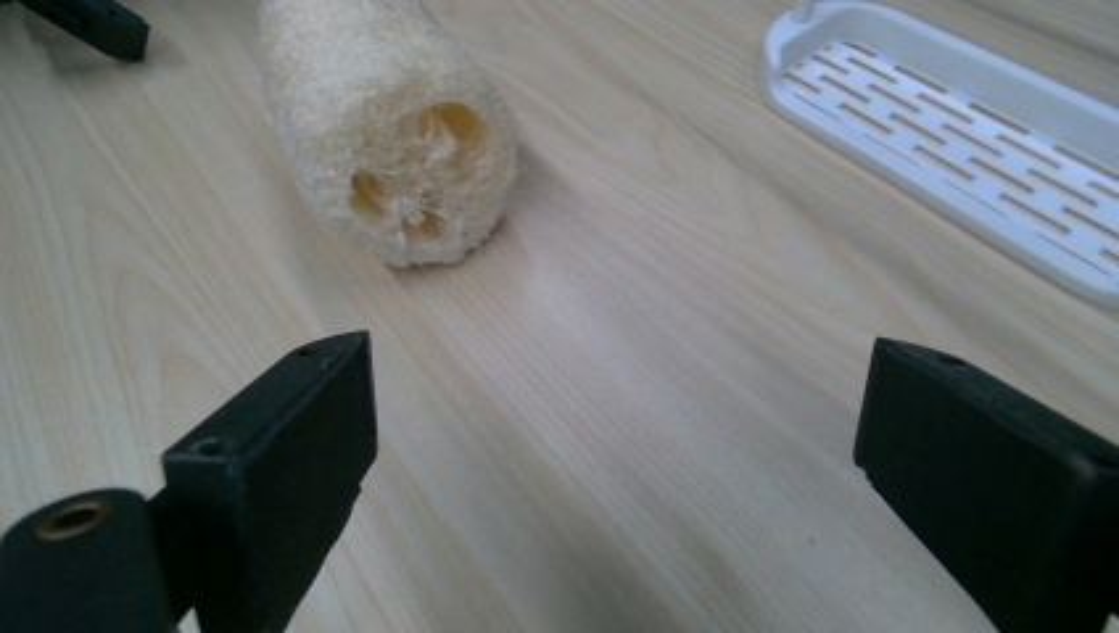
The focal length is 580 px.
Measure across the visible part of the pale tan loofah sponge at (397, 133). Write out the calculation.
Real size: about 6.6 cm
Endpoints: (278, 133), (515, 133)
Size in the image = 515 - 278 = 237 px
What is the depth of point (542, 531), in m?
0.14
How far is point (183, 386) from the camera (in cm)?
16.6
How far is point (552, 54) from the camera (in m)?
0.24
